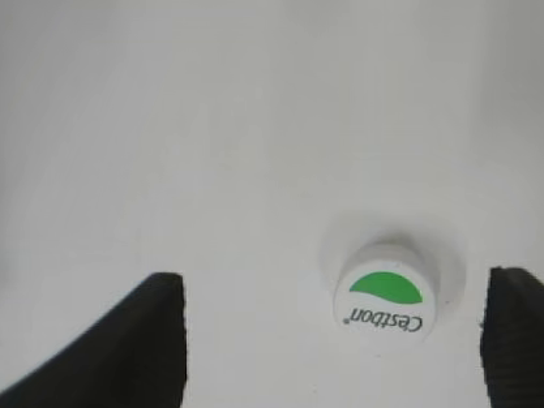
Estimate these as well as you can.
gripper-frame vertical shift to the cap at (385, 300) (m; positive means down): 0.034
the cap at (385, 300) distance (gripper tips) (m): 0.065
